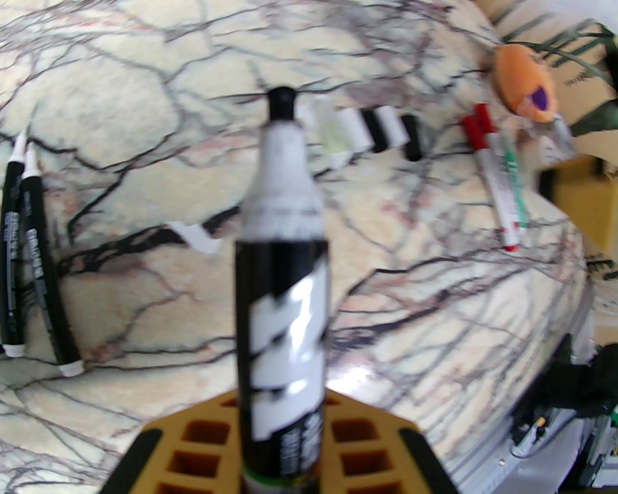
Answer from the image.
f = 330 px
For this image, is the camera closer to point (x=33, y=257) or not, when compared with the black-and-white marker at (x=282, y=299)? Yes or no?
no
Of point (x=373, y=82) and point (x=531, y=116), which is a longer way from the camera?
point (x=531, y=116)
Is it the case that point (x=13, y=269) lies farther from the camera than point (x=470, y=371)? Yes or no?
no
